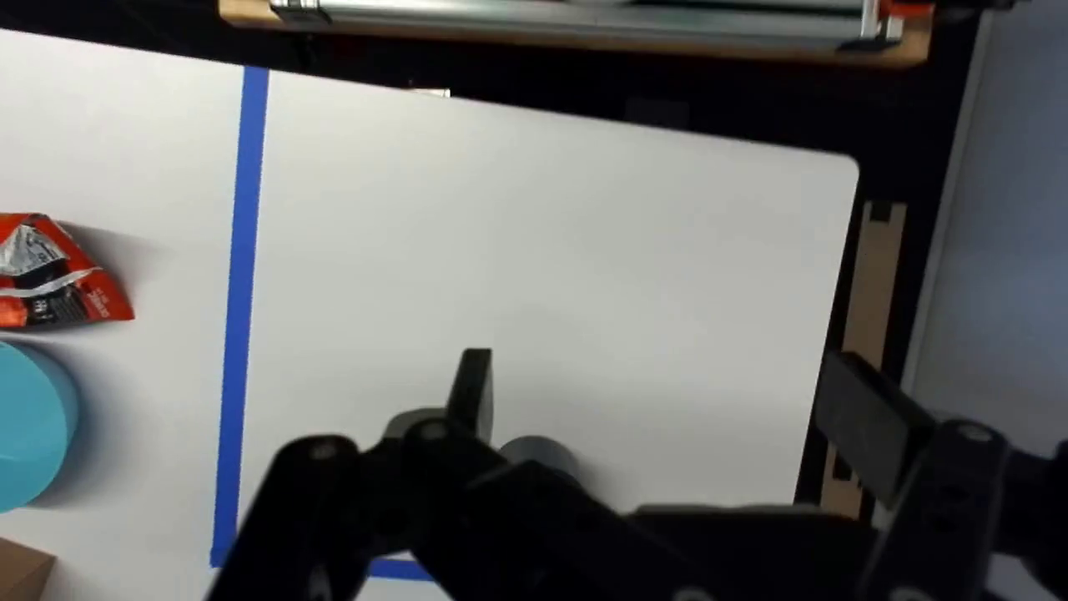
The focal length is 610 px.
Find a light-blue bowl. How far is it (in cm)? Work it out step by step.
Pixel: (38, 395)
Edge pixels: (39, 352), (39, 494)
Size in pixels = 494 − 352 = 142 px
Physical size ≈ 13.9 cm
Distance = focal length × physical size / size in pixels = 610 × 13.9 / 142 = 59.7 cm
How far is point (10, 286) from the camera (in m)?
0.56
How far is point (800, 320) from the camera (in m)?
0.66
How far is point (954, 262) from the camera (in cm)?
130.4
